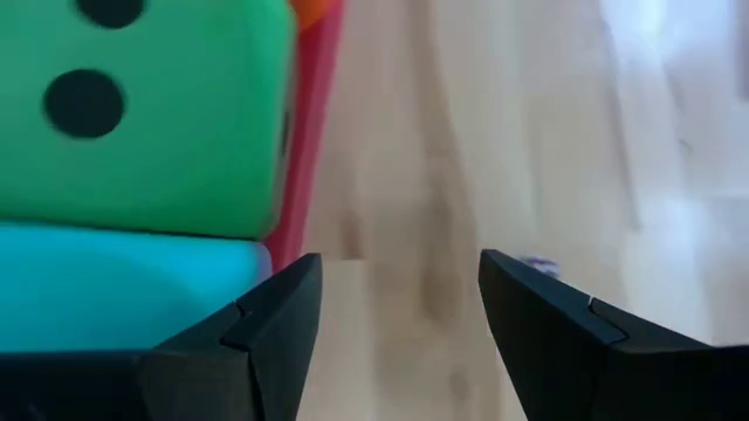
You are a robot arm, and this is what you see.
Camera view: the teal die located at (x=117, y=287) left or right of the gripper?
Horizontally, the teal die located at (x=117, y=287) is offset from the gripper to the left.
